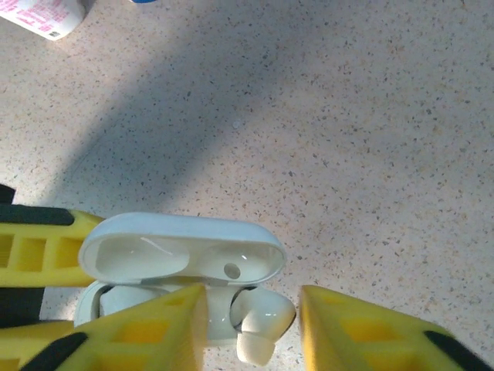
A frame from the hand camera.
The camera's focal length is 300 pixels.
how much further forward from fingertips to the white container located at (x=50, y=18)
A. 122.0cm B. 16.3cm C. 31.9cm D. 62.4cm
C. 31.9cm
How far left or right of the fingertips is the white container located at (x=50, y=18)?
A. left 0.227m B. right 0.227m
A. left 0.227m
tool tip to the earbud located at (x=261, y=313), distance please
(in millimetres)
6mm
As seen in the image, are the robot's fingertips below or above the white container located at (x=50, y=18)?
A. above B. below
B. below
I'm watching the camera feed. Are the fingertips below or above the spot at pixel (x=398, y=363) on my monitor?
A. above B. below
A. above
